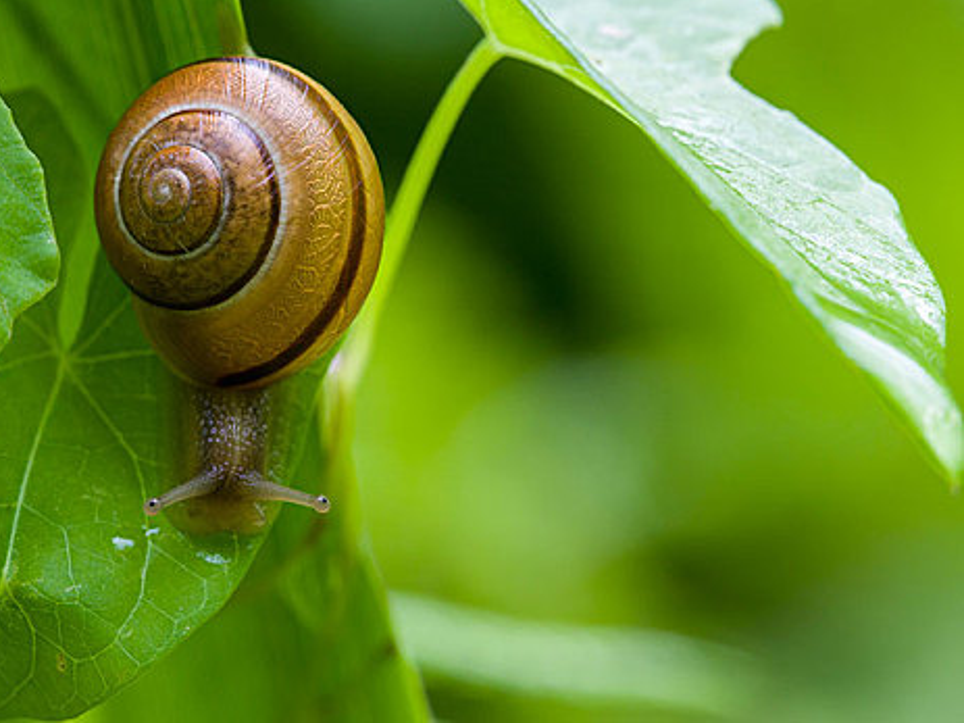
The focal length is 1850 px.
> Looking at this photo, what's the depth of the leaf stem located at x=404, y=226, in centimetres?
It's about 12.2 centimetres away.
